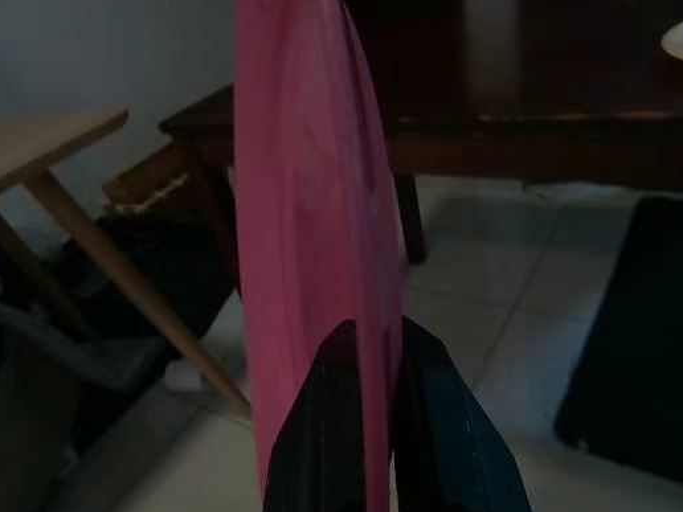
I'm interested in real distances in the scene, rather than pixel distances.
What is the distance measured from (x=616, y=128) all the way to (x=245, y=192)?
36.4 centimetres

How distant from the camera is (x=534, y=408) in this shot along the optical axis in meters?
0.957

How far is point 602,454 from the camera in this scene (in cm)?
86.7

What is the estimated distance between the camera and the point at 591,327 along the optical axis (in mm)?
1076

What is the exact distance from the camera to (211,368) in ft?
3.278

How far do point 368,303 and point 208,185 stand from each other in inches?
30.10

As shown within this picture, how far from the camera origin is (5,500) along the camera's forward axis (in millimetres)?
870

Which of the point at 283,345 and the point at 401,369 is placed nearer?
the point at 401,369

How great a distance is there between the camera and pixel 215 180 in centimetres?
80.0

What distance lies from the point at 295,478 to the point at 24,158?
30.51 inches

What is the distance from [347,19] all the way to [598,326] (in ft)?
3.712

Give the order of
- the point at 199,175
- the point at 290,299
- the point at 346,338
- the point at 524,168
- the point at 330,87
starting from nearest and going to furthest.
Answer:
the point at 330,87 < the point at 346,338 < the point at 290,299 < the point at 524,168 < the point at 199,175

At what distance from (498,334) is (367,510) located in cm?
111.5

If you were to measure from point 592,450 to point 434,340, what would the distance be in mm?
925

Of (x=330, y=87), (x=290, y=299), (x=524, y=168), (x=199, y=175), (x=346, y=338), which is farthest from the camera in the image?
(x=199, y=175)

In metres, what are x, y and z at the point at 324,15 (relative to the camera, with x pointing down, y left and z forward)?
(-0.030, 0.002, 0.067)

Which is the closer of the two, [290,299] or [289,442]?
[289,442]

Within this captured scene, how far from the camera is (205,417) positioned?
44.11 inches

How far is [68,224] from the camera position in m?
0.828

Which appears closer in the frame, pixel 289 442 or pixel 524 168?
pixel 289 442

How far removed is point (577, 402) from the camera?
0.943 metres

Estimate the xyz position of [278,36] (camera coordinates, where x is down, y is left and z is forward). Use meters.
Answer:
(-0.056, 0.016, 0.137)

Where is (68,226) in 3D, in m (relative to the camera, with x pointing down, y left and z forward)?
(-0.046, 0.434, 0.830)
